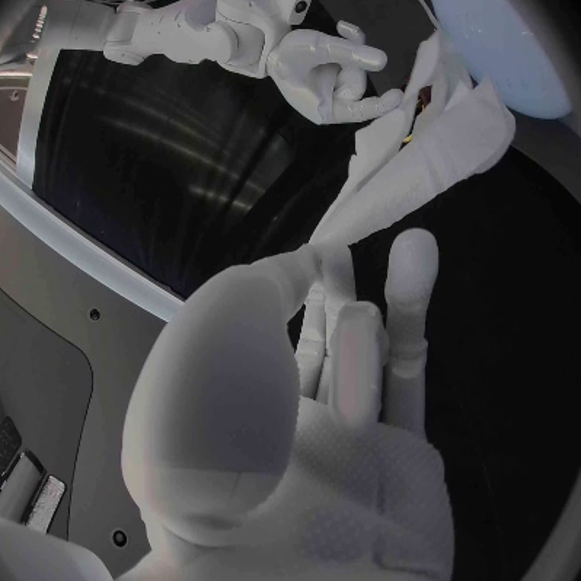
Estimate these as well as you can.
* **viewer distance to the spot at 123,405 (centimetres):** 75.6
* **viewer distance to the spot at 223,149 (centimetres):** 93.6
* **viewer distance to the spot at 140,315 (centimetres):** 107.7
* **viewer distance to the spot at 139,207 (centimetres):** 95.6
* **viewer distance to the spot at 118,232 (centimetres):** 99.6
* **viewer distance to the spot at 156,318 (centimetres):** 116.4
